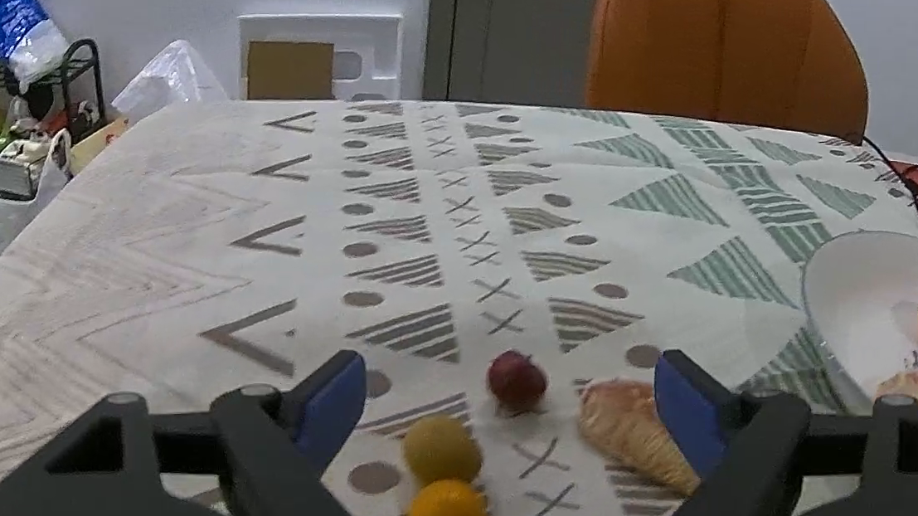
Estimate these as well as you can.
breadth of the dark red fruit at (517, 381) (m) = 0.024
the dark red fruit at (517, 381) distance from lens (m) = 0.232
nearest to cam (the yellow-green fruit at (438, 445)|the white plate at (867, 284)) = yellow-green fruit
